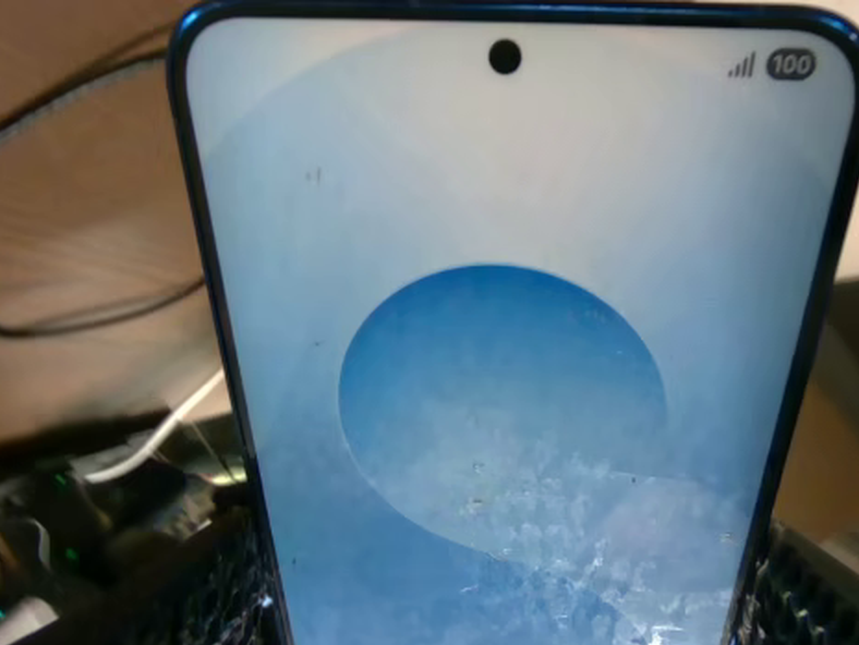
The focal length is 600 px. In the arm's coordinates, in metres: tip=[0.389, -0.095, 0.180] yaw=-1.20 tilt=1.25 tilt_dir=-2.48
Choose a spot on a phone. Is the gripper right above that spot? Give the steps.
Phone: pixel (521, 191)
Spot straight below the gripper: (507, 545)
Error right in the picture ≈ 0.033 m
Error up in the picture ≈ 0.030 m
Picture right, in the arm's axes = (cos(yaw), sin(yaw)) = (cos(-1.20), sin(-1.20)) = (0.362, -0.932)
Picture up, in the arm's axes = (-sin(yaw), cos(yaw)) = (0.932, 0.362)
Move = error right × picture right + error up × picture up = 0.033 × (0.362, -0.932) + 0.030 × (0.932, 0.362) = (0.040, -0.020) m
Target = tip + move = (0.389, -0.095) + (0.040, -0.020) = (0.429, -0.115) m
Distance to move = √(0.040² + (-0.020)²) = 0.045 m
Lined up (within 0.02 m)? 0.045 ≥ 0.02, so no
